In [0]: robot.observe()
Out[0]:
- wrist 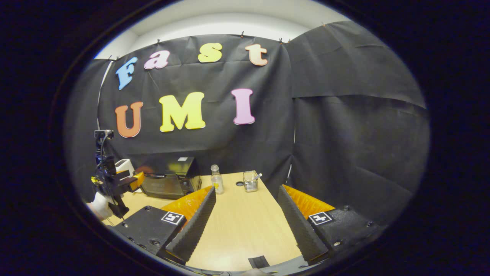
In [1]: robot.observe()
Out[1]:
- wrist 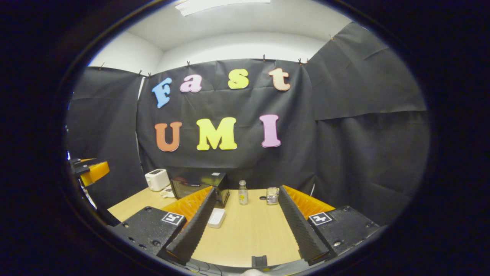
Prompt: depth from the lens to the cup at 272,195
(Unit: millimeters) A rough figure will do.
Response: 654 mm

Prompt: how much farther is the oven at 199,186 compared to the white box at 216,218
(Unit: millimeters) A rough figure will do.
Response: 116 mm

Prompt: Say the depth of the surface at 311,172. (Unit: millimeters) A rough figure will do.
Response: 966 mm

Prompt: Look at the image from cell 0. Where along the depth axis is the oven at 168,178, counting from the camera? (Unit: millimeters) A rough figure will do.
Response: 459 mm

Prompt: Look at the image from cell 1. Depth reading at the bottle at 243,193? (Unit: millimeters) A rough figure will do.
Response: 674 mm

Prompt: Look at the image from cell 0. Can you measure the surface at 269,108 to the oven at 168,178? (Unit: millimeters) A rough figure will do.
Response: 867 mm

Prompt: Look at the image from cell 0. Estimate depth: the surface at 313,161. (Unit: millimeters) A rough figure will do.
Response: 796 mm

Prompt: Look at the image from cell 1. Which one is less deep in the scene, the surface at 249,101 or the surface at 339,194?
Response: the surface at 339,194

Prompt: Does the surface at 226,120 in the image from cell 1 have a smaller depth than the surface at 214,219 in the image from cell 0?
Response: no

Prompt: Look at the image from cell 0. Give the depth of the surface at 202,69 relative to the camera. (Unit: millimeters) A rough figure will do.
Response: 754 mm

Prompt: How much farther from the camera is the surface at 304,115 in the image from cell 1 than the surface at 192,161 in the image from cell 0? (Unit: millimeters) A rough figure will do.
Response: 367 mm

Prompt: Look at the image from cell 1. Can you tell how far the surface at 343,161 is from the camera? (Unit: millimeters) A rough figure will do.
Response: 631 mm

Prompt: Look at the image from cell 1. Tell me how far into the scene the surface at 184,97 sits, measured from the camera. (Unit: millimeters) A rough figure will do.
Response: 1021 mm

